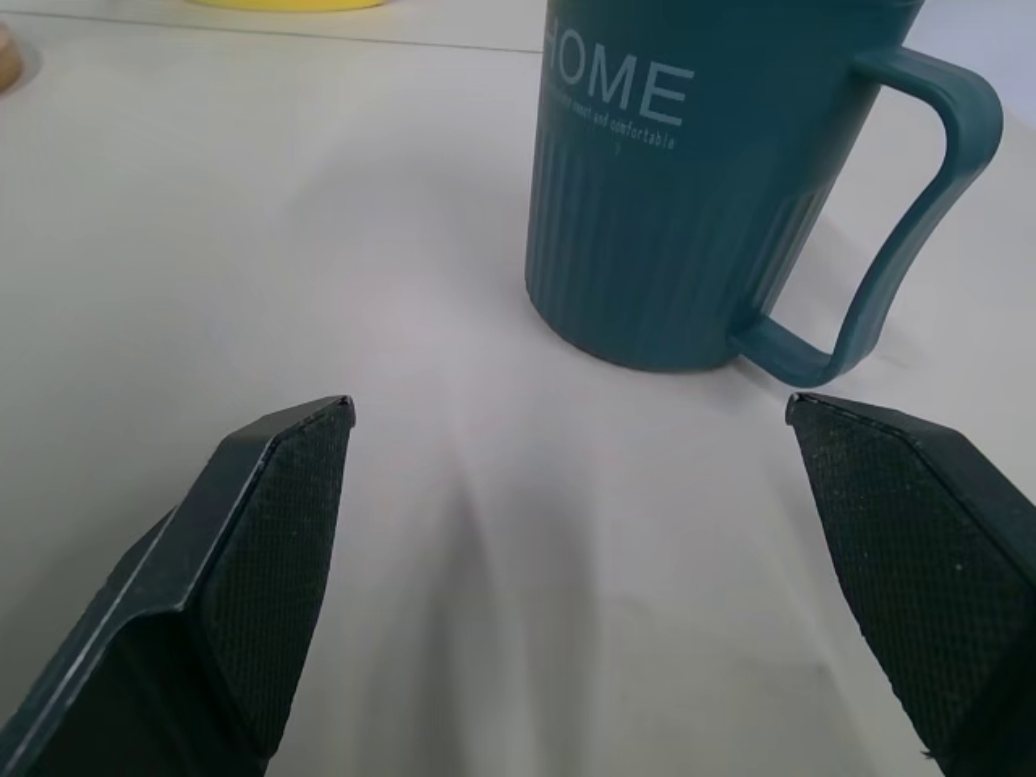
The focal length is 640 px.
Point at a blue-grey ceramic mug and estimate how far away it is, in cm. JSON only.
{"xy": [688, 177], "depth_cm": 13.0}
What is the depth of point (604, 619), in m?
0.121
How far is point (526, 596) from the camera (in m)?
0.123
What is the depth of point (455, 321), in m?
0.179
